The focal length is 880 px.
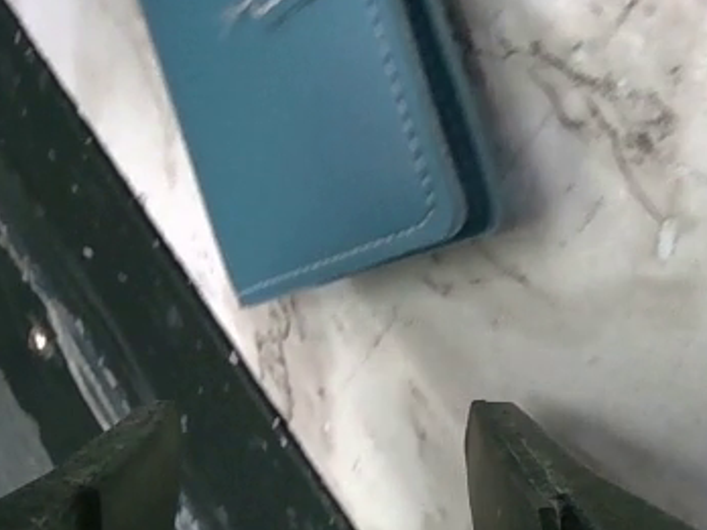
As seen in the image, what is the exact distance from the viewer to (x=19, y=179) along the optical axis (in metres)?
0.286

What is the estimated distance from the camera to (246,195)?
16.5 cm

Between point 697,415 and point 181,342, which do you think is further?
point 181,342

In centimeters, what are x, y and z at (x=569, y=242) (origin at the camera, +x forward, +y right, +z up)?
(14.2, 3.5, 0.4)

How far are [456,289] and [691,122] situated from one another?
0.176 ft

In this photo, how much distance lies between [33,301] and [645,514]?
0.793 ft

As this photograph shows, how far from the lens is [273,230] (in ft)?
0.529

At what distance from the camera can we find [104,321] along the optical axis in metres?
0.264

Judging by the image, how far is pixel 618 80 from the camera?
130 millimetres

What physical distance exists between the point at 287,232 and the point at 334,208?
15mm

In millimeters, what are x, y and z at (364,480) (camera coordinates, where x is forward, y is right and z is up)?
(192, 3, -48)

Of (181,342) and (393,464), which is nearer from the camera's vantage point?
(393,464)

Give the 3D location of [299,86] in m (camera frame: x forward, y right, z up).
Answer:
(0.146, -0.009, 0.029)

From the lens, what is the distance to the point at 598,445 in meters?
0.146

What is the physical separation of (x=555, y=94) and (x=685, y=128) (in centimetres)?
2.2

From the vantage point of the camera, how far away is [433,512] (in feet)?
0.587

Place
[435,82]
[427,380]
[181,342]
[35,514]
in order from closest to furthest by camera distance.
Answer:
[35,514] < [435,82] < [427,380] < [181,342]

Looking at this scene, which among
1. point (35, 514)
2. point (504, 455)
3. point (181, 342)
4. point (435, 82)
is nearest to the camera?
point (35, 514)

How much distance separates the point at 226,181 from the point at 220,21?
0.029 meters

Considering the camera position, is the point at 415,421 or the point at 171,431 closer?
the point at 171,431

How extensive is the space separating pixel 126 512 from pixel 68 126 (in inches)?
6.74

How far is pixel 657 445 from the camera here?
138mm

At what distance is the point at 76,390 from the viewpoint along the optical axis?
0.929ft
